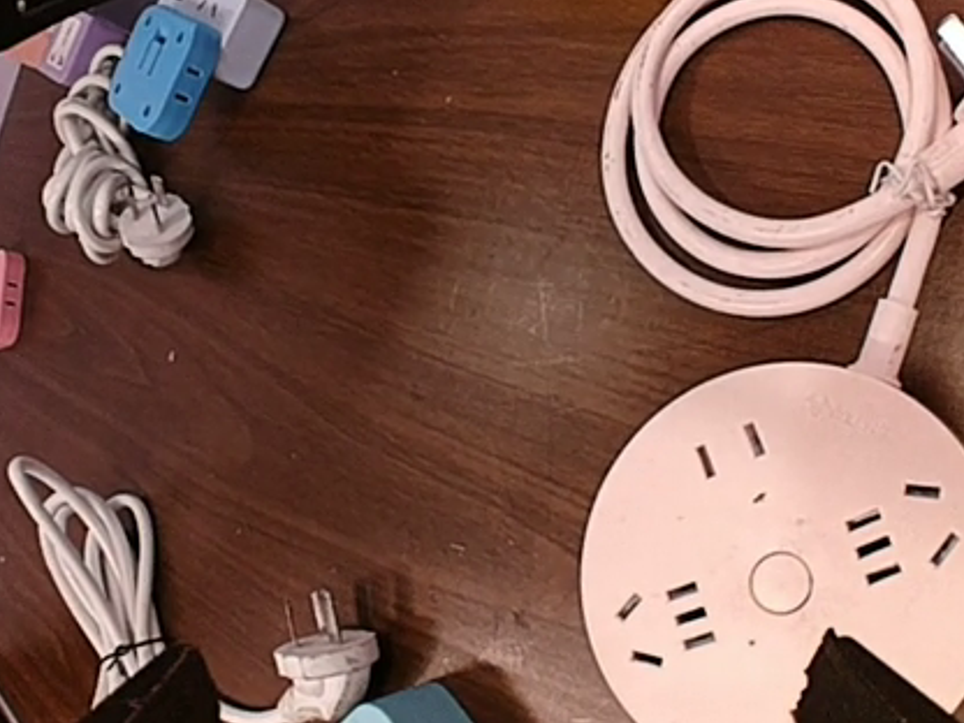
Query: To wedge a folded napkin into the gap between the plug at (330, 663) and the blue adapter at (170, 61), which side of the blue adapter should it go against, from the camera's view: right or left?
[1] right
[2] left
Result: [1]
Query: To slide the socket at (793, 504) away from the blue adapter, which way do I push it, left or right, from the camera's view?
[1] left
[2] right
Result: [2]
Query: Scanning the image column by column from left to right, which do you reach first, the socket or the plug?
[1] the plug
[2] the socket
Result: [1]
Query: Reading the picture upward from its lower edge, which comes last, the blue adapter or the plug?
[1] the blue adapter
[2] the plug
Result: [1]
